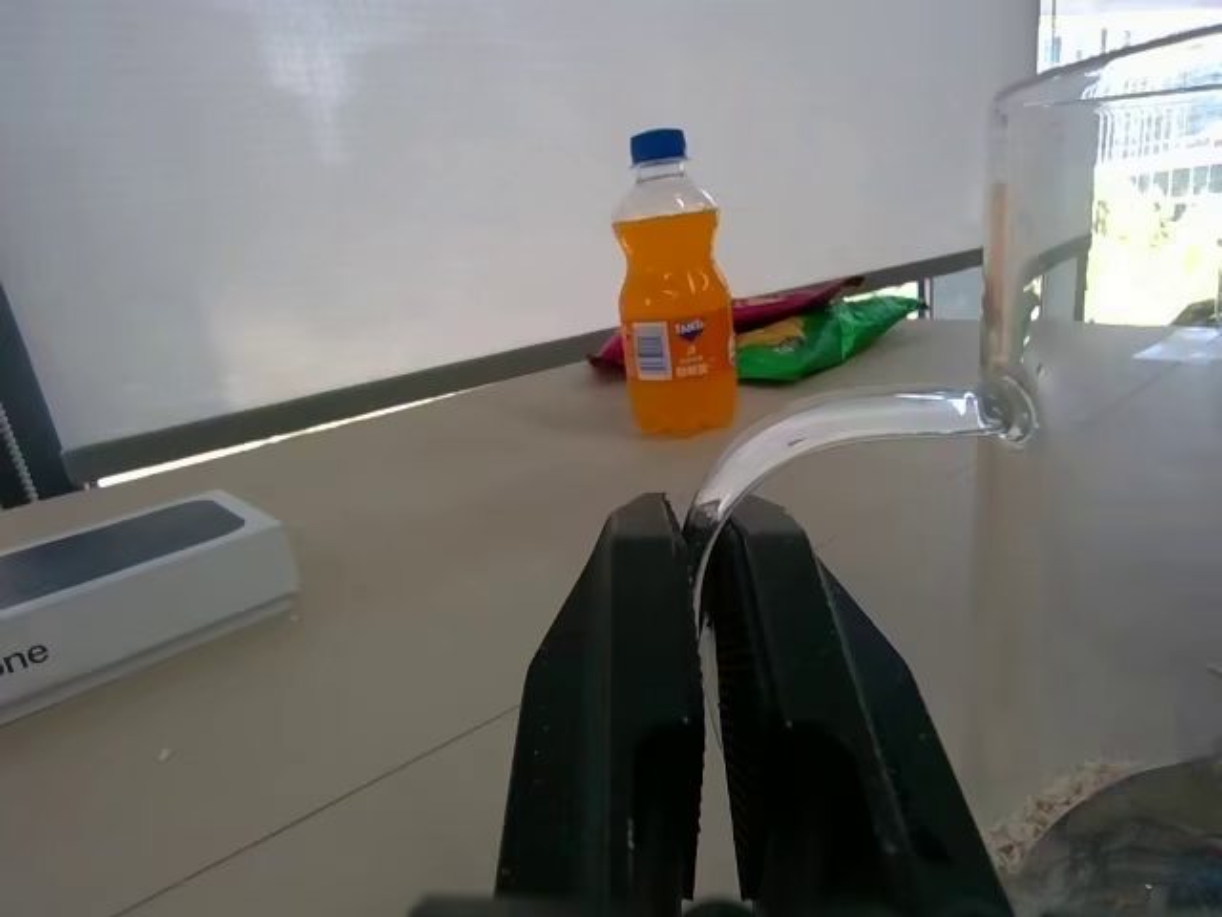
Before the grasp: does the orange soda bottle fit within a 4 cm grip aperture?
no
Tell me how long the orange soda bottle is, end to end.
16.6 cm
